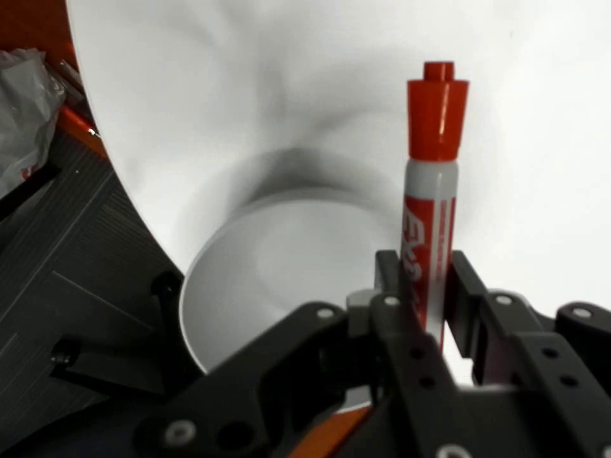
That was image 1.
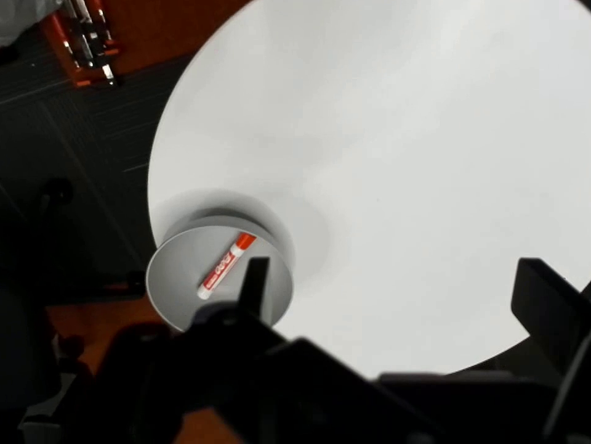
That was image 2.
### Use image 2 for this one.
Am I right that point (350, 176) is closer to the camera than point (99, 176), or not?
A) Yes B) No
A

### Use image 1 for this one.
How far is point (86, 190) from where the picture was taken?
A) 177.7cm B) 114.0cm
B

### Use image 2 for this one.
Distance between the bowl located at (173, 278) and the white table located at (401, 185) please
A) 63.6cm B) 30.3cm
B

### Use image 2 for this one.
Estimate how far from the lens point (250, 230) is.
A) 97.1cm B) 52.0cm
B

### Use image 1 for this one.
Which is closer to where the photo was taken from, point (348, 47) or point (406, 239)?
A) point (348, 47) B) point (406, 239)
B

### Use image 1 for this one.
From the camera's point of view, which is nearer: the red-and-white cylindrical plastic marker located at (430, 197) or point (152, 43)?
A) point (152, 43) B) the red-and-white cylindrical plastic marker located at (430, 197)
B

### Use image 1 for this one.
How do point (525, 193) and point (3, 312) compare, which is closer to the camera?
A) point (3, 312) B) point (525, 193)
B

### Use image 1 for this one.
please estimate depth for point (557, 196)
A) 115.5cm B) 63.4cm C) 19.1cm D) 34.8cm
D

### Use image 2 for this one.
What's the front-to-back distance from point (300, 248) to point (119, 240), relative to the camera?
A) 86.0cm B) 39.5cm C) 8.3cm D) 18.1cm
A

